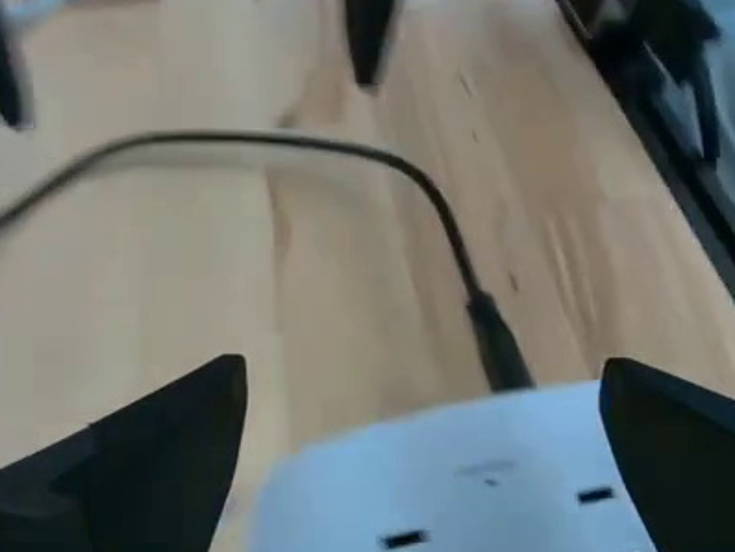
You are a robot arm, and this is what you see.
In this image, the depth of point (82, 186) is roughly 9.3 in.
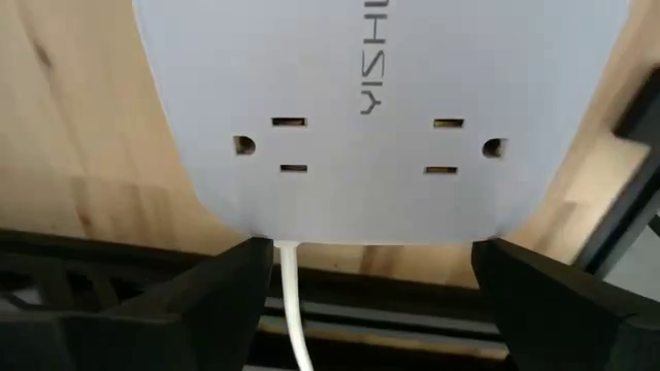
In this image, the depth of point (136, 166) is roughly 5.3 in.
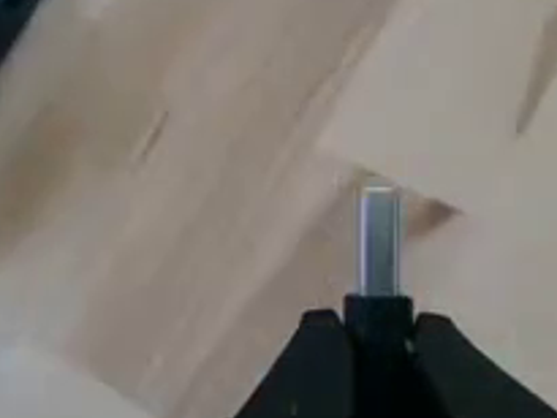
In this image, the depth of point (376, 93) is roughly 8.4 in.
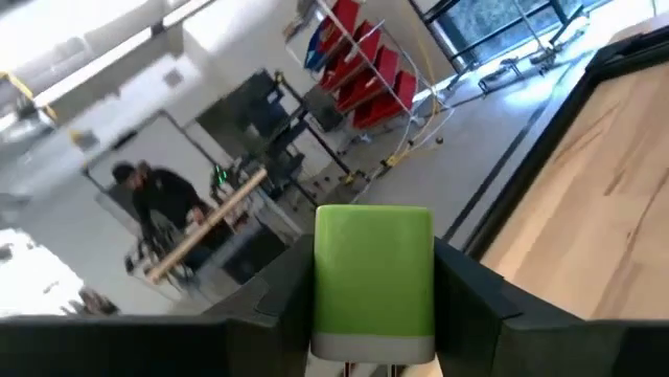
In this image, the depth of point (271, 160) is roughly 143.8 in.
